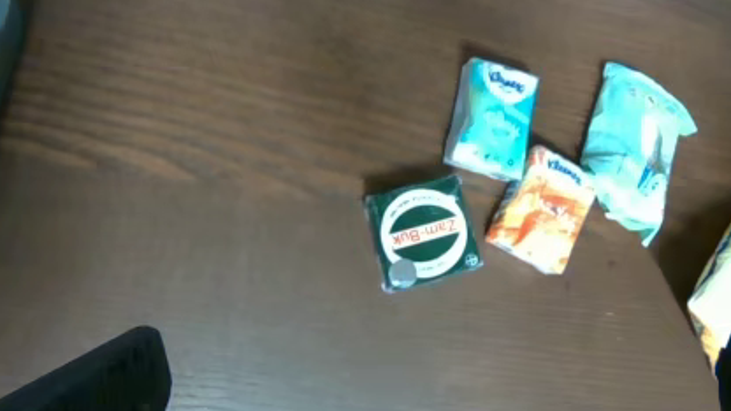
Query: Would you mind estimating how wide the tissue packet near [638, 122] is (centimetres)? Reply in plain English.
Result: The breadth of the tissue packet near [638, 122] is about 6 cm.
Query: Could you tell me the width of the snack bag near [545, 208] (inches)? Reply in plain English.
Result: The true width of the snack bag near [545, 208] is 2 in.
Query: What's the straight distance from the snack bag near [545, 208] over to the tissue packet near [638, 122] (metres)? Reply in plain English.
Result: As the crow flies, the snack bag near [545, 208] to the tissue packet near [638, 122] is 0.09 m.
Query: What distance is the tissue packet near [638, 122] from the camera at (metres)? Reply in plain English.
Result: The tissue packet near [638, 122] sits 0.40 m from the camera.
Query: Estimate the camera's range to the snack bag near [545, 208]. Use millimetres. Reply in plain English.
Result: From the lens, the snack bag near [545, 208] is about 376 mm away.
